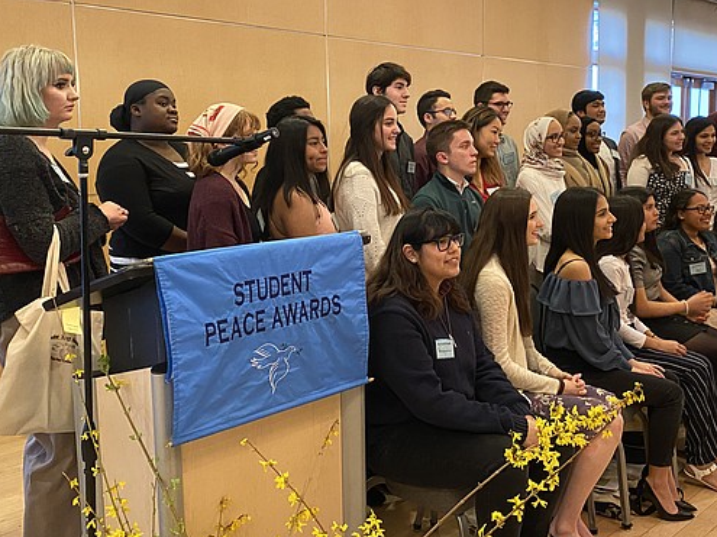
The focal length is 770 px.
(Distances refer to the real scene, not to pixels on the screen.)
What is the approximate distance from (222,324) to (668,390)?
1.86m

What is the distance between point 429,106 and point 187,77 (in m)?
1.43

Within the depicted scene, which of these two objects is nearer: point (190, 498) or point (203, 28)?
point (190, 498)

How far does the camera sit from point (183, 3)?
14.2 ft

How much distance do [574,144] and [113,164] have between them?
2675 millimetres

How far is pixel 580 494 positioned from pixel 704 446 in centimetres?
87

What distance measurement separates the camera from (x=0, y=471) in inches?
126

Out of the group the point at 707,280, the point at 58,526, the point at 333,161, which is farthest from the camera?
the point at 333,161

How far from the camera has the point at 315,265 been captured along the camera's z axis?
1784mm

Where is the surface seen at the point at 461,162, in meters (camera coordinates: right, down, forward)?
(0.42, -0.43, 3.09)

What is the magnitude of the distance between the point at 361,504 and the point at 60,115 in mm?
1293

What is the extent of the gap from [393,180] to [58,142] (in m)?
1.82

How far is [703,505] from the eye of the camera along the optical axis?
292 centimetres

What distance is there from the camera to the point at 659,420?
9.17 ft

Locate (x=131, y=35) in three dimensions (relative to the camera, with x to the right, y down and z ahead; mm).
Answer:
(-1220, -1253, 4144)

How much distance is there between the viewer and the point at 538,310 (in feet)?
9.59

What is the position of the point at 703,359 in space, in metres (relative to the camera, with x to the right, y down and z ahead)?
(1.41, 0.37, 3.12)

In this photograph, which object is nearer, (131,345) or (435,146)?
(131,345)

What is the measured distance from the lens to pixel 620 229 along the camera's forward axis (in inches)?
124

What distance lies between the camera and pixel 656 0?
817cm

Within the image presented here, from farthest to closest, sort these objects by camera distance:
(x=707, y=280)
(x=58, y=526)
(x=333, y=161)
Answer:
(x=333, y=161), (x=707, y=280), (x=58, y=526)

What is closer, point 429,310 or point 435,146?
point 429,310

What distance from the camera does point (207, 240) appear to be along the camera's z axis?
2288mm
